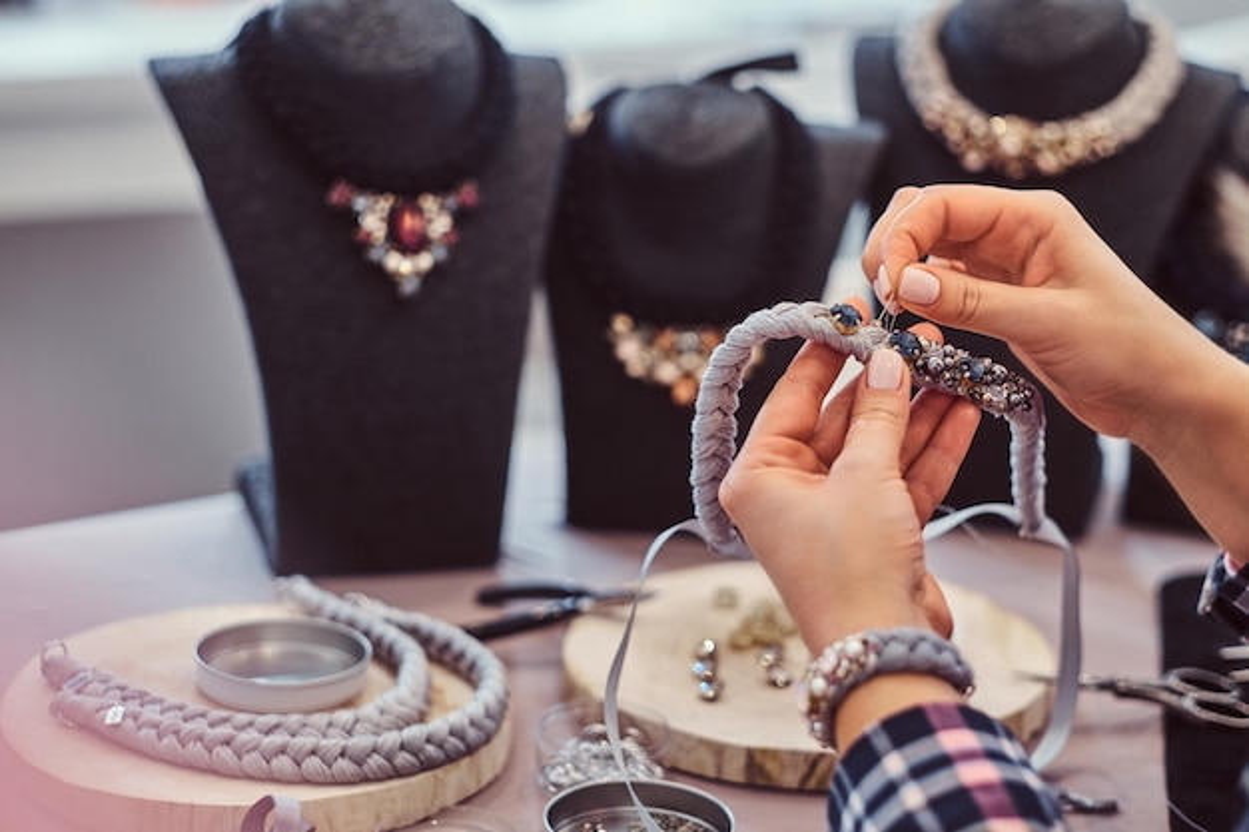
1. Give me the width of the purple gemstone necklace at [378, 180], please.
I'd put it at 0.16 m.
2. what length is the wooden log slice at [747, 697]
Looks like 0.25 m.
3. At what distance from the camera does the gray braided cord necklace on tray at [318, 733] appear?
Approximately 1.19 m.
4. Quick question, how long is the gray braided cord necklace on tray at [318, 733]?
Somewhere around 0.21 m.
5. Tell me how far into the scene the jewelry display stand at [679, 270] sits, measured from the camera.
1.53 m or so.
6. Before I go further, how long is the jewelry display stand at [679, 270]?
0.29 m.
